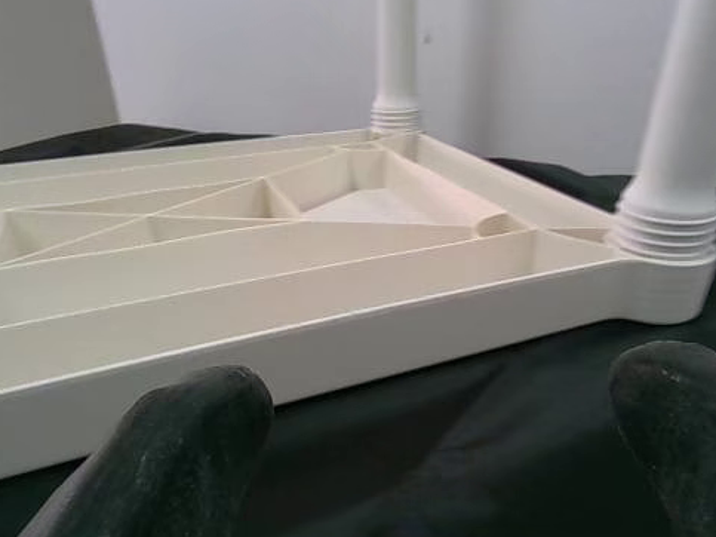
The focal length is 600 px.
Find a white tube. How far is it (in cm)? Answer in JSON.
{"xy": [396, 111], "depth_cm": 47.3}
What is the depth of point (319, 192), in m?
0.415
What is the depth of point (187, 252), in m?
0.274
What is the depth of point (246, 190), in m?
0.361
